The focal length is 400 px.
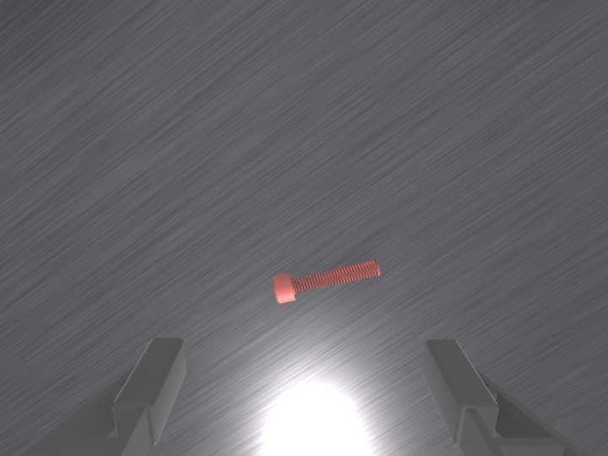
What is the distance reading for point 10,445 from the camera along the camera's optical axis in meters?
0.20

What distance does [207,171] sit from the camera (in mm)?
169

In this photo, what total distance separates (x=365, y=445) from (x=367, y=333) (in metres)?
0.07

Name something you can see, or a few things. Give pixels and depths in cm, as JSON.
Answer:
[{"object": "bolt", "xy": [339, 274], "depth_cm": 17.8}]

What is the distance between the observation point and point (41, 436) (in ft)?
0.66

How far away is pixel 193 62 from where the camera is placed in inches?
6.13

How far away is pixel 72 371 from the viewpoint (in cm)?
19.2

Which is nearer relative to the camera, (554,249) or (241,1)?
(241,1)

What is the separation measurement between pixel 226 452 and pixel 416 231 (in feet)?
0.50

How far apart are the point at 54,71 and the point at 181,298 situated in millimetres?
104

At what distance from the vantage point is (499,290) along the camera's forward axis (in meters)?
0.20

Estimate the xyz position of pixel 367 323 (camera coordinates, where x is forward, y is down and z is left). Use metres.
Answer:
(0.197, 0.047, -0.031)

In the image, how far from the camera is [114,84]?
0.16 metres

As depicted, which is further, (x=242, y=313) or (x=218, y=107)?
(x=242, y=313)

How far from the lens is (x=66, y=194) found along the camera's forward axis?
16.7 centimetres

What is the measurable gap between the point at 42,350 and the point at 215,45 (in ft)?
0.52

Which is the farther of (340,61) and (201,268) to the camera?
(201,268)

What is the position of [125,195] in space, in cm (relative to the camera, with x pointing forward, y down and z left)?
(16.9, -1.4, 7.5)
